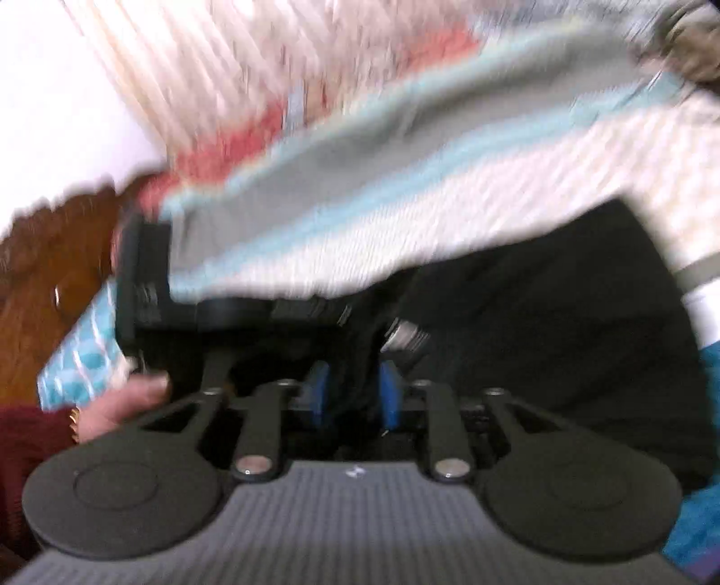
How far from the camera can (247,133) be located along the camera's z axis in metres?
1.16

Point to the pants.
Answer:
[540, 315]

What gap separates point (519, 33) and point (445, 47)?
331mm

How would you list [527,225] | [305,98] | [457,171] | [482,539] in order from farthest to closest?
[305,98] → [457,171] → [527,225] → [482,539]

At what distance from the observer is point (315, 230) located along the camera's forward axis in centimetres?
58.9

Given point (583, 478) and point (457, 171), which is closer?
point (583, 478)

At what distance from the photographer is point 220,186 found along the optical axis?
1.01 meters

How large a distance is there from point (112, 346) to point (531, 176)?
0.99 metres

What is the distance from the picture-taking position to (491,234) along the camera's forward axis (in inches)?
11.84

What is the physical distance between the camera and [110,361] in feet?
2.34

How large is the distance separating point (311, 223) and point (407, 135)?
0.27 meters

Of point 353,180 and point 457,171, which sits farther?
point 353,180

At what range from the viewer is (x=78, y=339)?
75.3 cm

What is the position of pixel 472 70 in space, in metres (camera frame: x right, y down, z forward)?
(0.240, -0.447, 0.547)

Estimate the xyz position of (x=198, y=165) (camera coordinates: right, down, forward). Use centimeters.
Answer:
(-61.6, -49.9, 117.1)

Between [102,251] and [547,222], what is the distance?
56.92 inches

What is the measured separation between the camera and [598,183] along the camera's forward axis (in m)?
0.26

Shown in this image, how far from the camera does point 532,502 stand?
0.139ft
